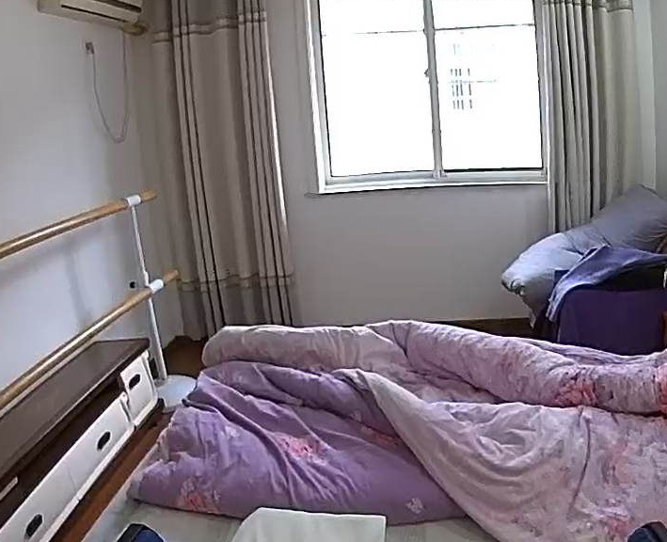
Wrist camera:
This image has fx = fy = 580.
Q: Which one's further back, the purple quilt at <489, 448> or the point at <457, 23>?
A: The point at <457, 23>.
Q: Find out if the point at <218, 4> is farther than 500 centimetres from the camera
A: No.
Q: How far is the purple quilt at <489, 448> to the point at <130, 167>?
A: Around 304.3 centimetres.
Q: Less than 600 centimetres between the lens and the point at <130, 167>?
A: Yes.
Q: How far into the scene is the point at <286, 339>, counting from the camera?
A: Around 178.5 centimetres.
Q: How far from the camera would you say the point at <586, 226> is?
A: Around 295.4 centimetres.
